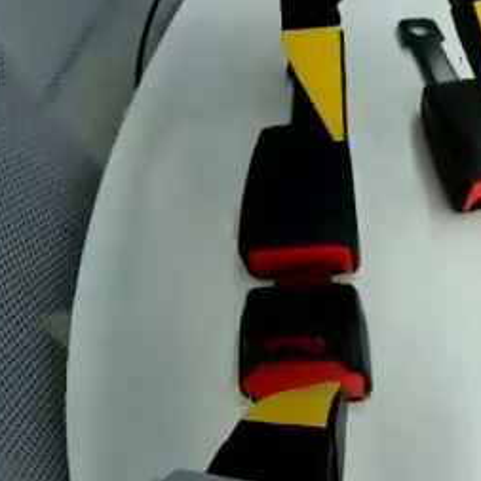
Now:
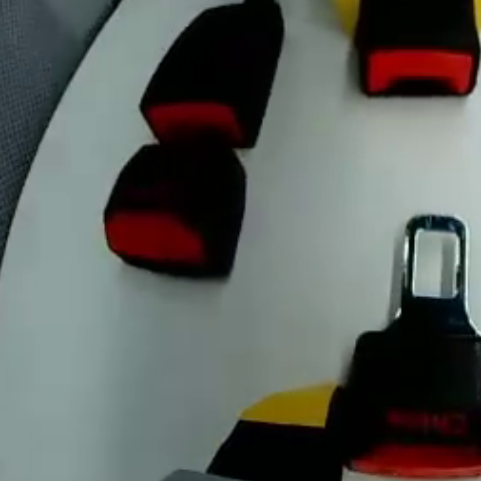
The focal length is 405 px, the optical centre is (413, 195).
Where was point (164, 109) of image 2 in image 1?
[270, 252]
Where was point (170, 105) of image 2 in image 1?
[277, 248]
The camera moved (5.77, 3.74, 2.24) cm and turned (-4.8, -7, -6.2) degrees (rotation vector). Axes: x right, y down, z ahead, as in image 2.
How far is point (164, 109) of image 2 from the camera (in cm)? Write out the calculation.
In image 1: (270, 252)
Lens distortion: too large to triangulate
Depth by eye ~ 13.8 cm
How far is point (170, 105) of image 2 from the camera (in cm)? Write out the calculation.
In image 1: (277, 248)
Lens distortion: too large to triangulate
Depth by eye ~ 13.8 cm
